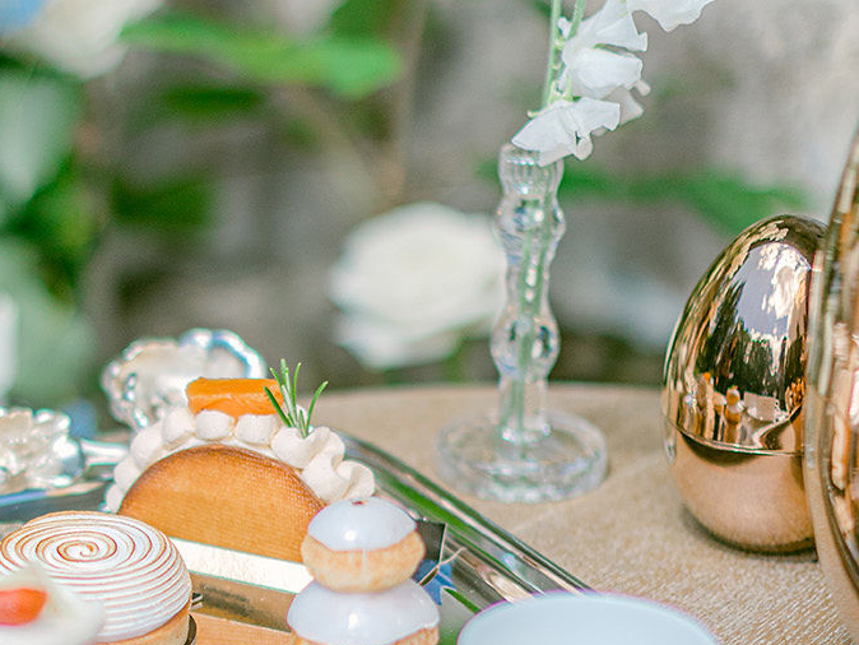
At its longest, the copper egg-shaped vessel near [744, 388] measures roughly 132mm.
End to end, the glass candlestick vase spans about 158mm.
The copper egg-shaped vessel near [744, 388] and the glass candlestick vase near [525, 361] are 147mm apart.
